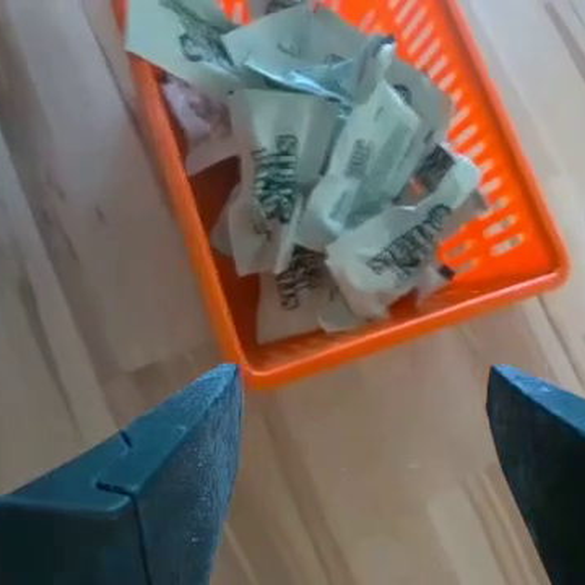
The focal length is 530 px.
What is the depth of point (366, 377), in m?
0.203
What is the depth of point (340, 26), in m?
0.188
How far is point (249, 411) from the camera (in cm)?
18.8
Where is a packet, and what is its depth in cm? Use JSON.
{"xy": [283, 132], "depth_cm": 16.6}
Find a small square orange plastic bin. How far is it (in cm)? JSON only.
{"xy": [506, 254], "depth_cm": 18.5}
